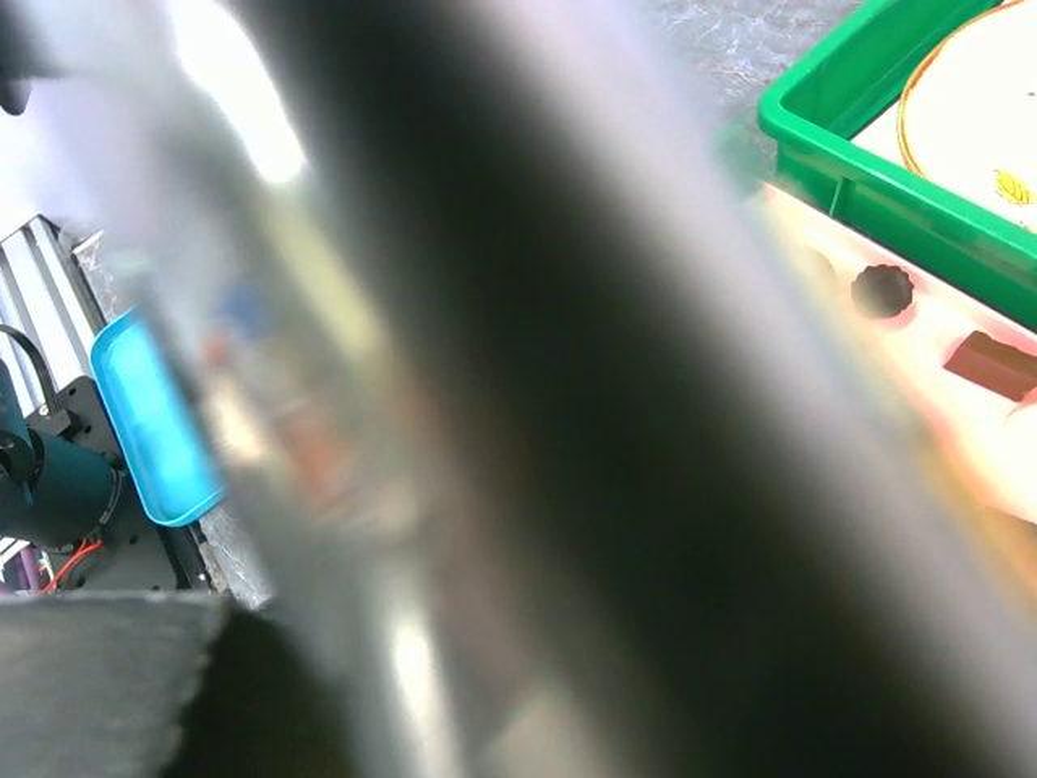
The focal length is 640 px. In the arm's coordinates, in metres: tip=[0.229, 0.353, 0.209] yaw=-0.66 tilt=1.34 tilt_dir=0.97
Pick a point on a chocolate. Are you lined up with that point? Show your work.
Chocolate: pixel (995, 365)
Going straight down, the gripper lands at: (602, 599)
Gap right in the image: about 0.195 m
Gap up in the image: about 0.094 m
Image right, in the arm's axes = (cos(yaw), sin(yaw)) = (cos(-0.66), sin(-0.66)) = (0.790, -0.613)
Image up, in the arm's axes = (-sin(yaw), cos(yaw)) = (0.613, 0.790)
Move = gap right * image right + gap up * image up = 0.195 * (0.790, -0.613) + 0.094 * (0.613, 0.790) = (0.212, -0.045) m
Target = tip + move = (0.229, 0.353) + (0.212, -0.045) = (0.441, 0.308) m
Length of the move = sqrt(0.212^2 + (-0.045)^2) = 0.217 m
Lined up (within 0.02 m)? 0.217 >= 0.02, so no
